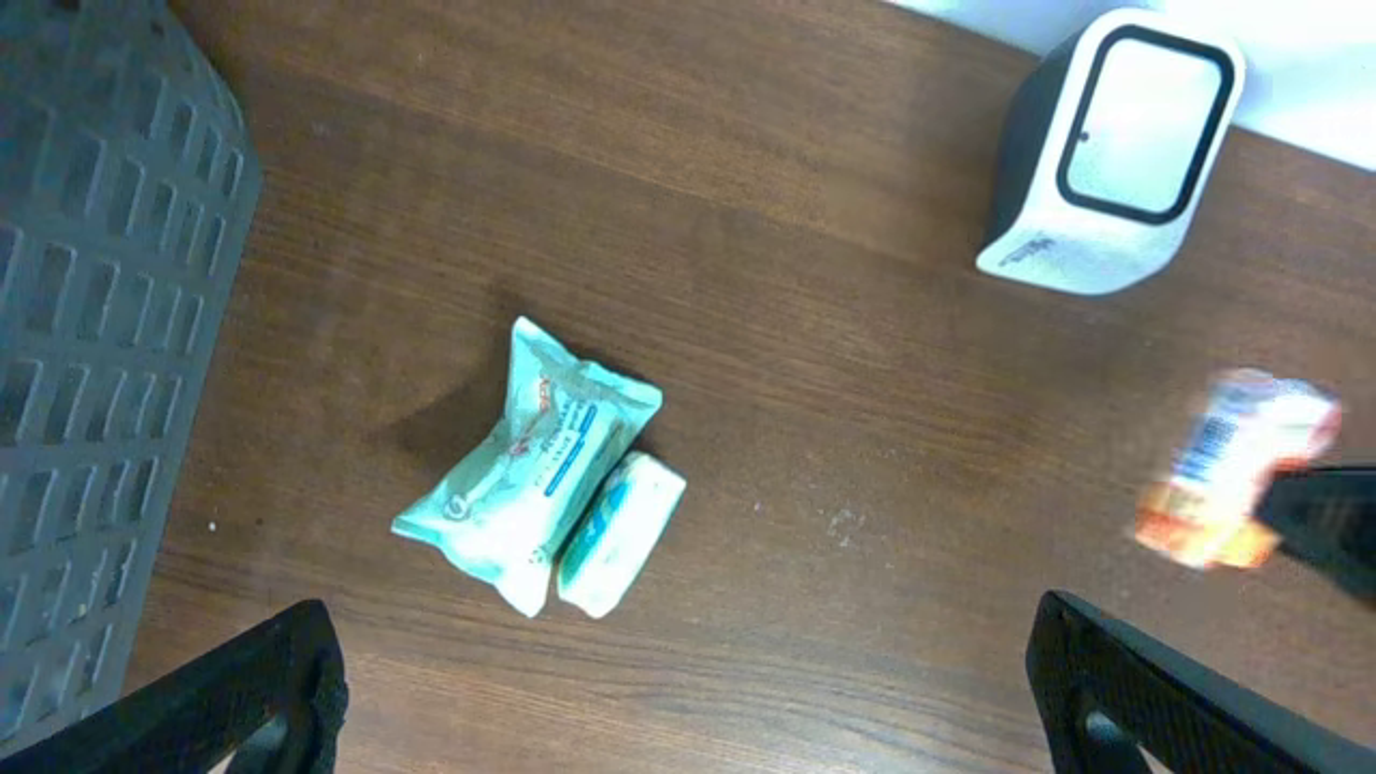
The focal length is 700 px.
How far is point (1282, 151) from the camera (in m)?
0.442
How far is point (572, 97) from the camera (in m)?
0.383
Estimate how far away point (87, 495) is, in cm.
25.9
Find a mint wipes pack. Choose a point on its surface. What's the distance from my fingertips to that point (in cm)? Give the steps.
Where the fingertips would meet: at (684, 635), depth ≈ 9.5 cm
Mint wipes pack: at (499, 514), depth ≈ 32.0 cm
Forward = object depth - fingertip depth = 32.0 - 9.5 = 22.5 cm
Right of the fingertips ≈ -8.7 cm
Down from the fingertips ≈ 2.4 cm
Distance = √(forward² + right² + down²) = √(22.5² + (-8.7)² + 2.4²) = 24.2 cm
